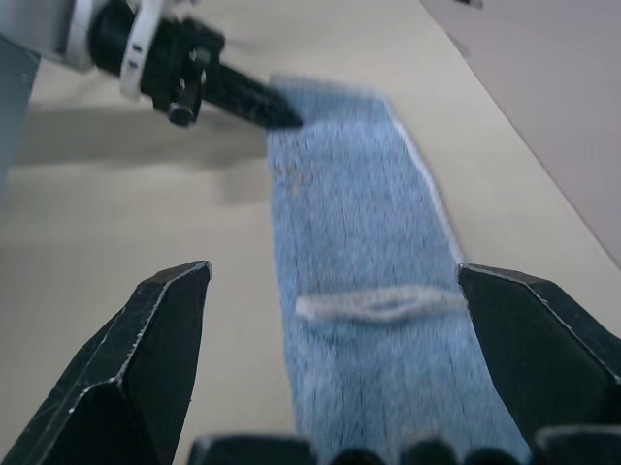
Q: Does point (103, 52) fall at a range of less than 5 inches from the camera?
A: Nope
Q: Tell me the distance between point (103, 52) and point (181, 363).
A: 9.5 inches
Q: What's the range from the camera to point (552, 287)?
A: 2.9 inches
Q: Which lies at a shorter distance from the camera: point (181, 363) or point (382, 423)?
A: Point (181, 363)
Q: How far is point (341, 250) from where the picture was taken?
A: 9.2 inches
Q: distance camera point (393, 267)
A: 9.0 inches
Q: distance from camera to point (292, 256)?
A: 9.2 inches
